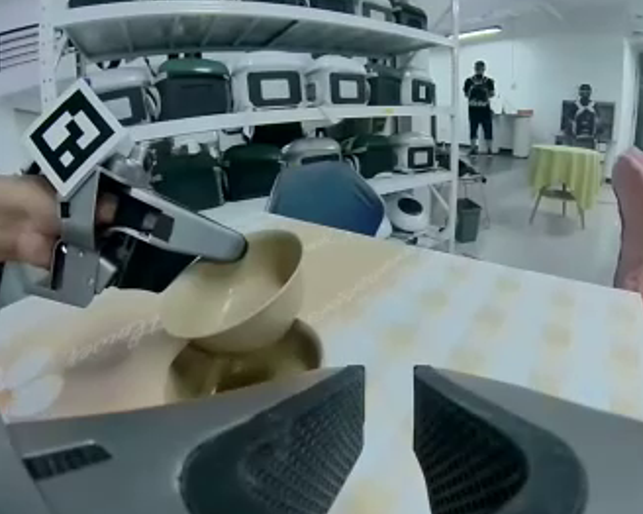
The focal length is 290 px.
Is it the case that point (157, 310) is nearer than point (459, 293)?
No

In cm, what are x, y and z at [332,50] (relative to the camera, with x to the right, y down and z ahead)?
(1.7, -131.0, 162.9)

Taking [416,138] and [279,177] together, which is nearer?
[279,177]

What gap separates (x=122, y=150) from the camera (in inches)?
8.56

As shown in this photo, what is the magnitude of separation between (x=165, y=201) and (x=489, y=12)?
5676mm

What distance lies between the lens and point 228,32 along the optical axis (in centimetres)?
118.9

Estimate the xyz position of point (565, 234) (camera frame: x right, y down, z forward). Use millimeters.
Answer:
(2077, -147, 1986)

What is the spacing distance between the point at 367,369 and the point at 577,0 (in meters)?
5.534

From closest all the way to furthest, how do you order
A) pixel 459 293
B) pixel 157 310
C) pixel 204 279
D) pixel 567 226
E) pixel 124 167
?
pixel 124 167, pixel 204 279, pixel 459 293, pixel 157 310, pixel 567 226

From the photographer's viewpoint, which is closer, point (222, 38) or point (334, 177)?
point (334, 177)

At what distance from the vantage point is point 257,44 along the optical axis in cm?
144.3

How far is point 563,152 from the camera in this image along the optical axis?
5.717 ft

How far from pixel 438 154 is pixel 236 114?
4.598 feet

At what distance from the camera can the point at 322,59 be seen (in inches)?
46.84

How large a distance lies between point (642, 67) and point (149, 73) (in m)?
7.405

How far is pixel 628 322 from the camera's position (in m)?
0.215

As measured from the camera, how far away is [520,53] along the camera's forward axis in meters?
3.497

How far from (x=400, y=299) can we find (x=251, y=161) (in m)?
1.174

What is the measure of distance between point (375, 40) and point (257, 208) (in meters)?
1.167

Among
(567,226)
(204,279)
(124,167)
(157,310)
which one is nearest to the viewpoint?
(124,167)

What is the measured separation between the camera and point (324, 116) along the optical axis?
1.219m

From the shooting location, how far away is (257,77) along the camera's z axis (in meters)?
1.087

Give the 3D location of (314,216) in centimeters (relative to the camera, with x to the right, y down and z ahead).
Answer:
(-2.7, -14.8, 109.7)
